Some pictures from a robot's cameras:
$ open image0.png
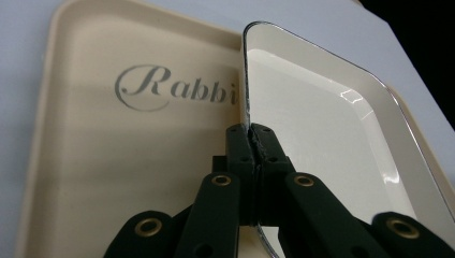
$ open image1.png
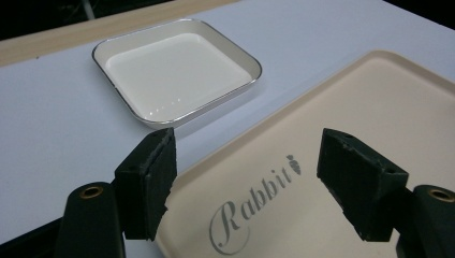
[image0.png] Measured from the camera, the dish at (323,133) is 0.168 meters away.
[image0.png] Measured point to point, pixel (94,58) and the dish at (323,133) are 0.153 meters apart.
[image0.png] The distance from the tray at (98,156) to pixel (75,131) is 0.015 meters.
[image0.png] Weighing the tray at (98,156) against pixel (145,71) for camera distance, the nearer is the tray at (98,156).
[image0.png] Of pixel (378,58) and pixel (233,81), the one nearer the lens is pixel (233,81).
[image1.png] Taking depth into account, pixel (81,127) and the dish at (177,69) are 0.125 meters apart.
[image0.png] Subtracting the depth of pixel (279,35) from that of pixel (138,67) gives -0.038 meters.
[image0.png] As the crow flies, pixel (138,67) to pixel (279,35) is 0.105 meters.
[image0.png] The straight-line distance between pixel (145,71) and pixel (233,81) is 0.064 meters.
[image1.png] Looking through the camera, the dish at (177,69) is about 0.287 meters away.
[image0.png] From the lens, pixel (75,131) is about 0.106 meters away.
